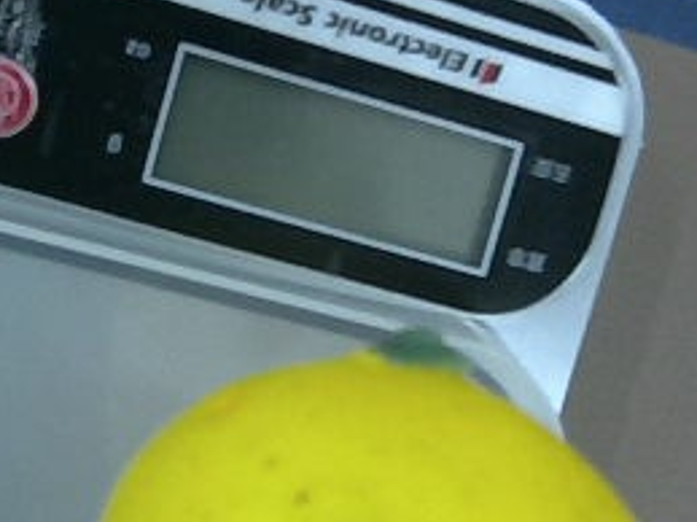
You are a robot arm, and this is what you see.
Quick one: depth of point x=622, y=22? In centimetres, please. approximately 21.5 centimetres
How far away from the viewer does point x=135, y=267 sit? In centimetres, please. approximately 17.5 centimetres
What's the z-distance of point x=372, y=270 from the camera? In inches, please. approximately 7.6 inches
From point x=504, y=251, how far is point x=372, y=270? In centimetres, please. approximately 2.1 centimetres
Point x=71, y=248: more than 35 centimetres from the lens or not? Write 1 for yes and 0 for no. 0
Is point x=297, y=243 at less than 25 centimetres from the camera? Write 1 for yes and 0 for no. 1
